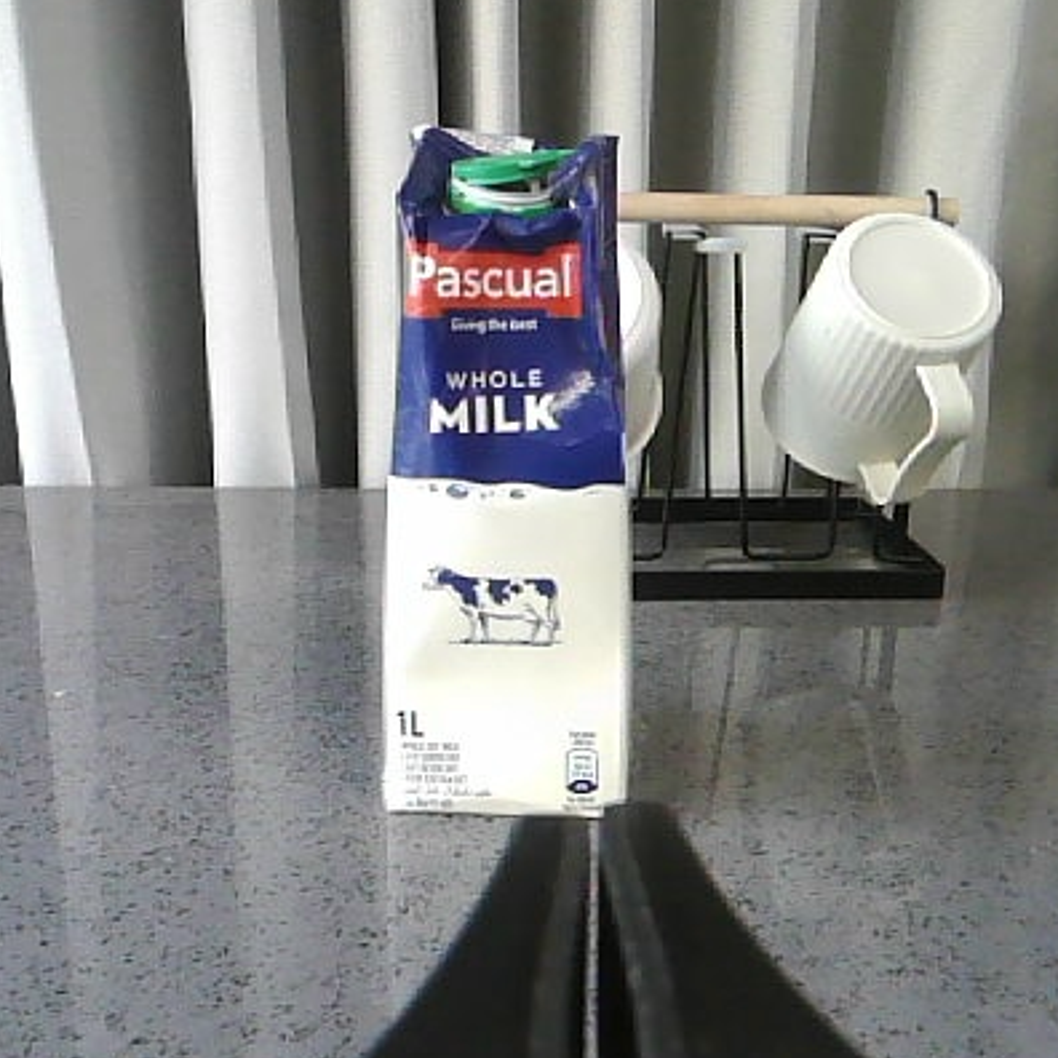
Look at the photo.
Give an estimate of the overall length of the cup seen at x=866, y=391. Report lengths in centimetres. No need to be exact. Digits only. 12
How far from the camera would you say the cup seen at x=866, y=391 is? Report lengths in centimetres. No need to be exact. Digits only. 55
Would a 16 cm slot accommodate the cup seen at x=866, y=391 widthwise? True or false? true
